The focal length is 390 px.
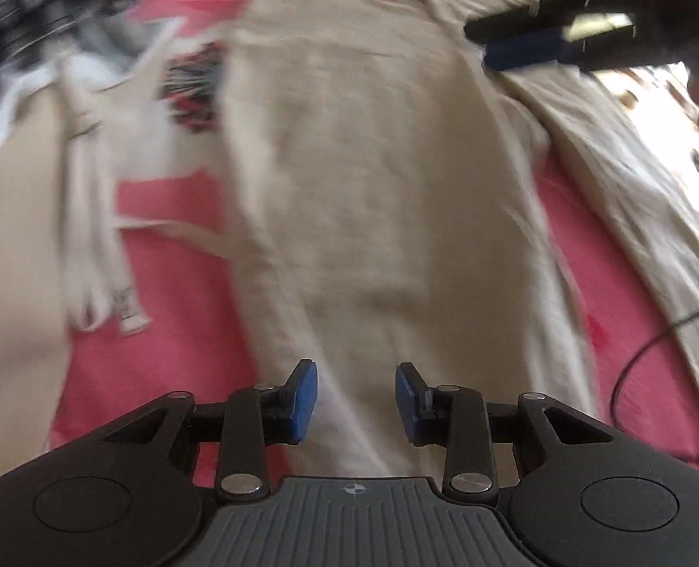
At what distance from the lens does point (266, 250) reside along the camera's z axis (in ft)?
0.683

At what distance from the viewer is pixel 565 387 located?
0.198 metres

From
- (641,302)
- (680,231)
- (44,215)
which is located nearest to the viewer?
(44,215)

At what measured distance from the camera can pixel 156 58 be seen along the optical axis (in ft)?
0.908

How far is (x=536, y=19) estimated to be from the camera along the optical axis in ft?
0.579

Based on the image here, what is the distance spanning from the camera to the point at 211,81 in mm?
278

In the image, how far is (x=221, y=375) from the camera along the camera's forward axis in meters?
0.174

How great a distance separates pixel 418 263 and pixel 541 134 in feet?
0.576

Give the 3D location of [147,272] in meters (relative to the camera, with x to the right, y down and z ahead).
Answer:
(-0.108, -0.006, 0.188)

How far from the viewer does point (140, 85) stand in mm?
254

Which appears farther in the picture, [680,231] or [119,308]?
[680,231]

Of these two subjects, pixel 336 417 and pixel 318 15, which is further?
pixel 318 15

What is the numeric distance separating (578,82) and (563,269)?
28.7 cm

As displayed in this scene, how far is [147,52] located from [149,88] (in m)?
0.050

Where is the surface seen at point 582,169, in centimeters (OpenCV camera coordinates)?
(19.5, -9.6, 27.4)

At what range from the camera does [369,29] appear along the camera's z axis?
1.089ft

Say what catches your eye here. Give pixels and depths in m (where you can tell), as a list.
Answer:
- thin black cable (653, 340)
- pink bedspread (157, 353): 0.171 m

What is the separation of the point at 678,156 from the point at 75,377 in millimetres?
2330
